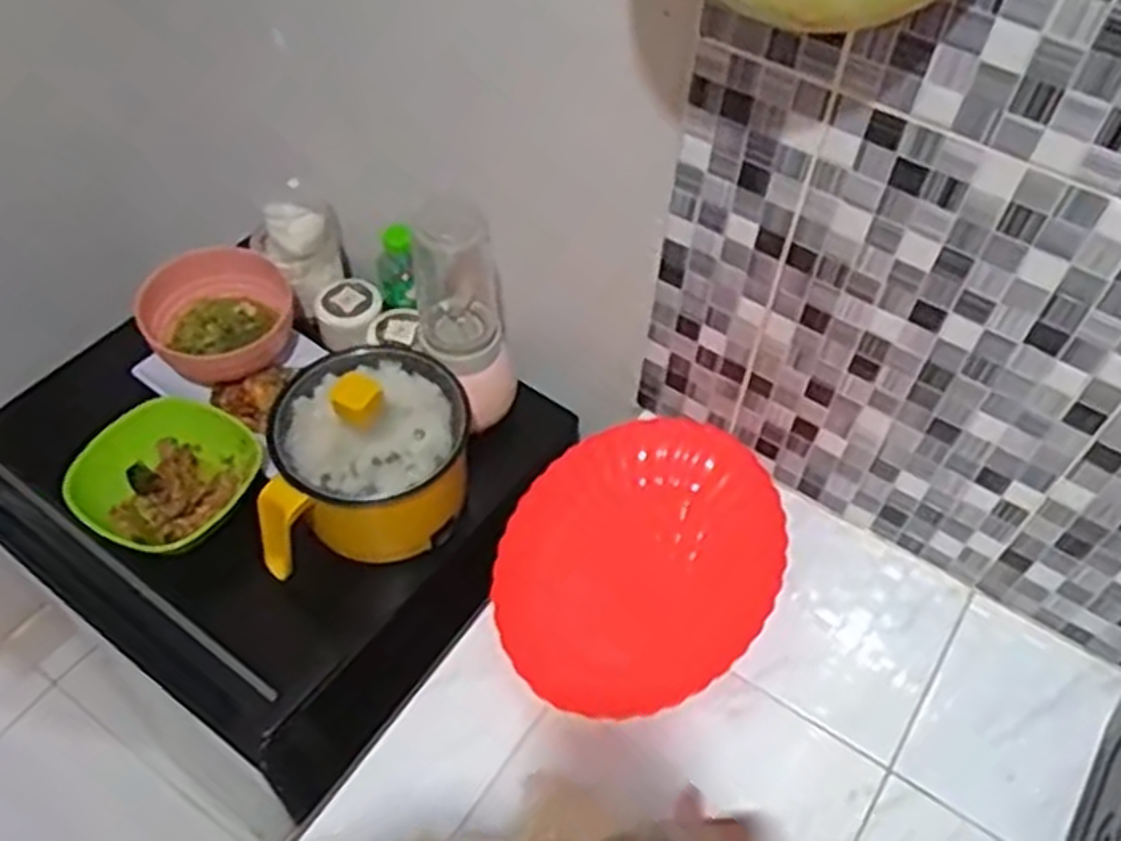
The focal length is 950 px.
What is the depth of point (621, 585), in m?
0.808
